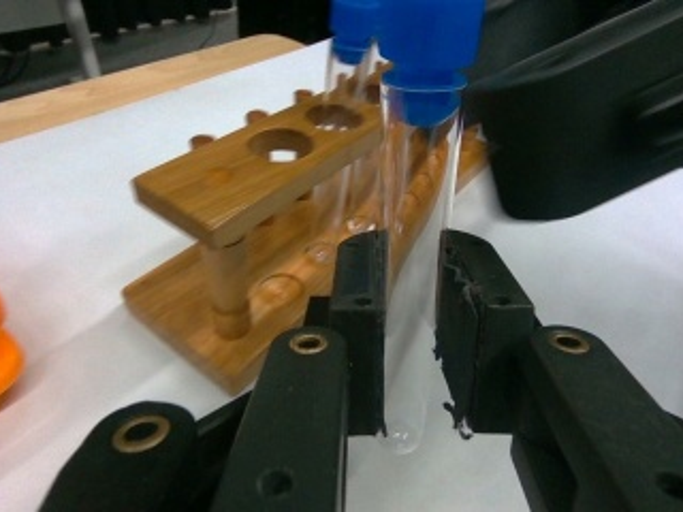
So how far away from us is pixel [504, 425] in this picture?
approximately 3.1 inches
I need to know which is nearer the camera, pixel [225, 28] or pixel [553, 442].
pixel [553, 442]
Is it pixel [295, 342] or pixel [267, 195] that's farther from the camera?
pixel [267, 195]
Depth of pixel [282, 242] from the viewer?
approximately 9.0 inches
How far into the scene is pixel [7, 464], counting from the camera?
approximately 6.3 inches
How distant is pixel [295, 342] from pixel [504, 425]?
approximately 1.6 inches
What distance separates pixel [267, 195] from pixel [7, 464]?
approximately 5.0 inches
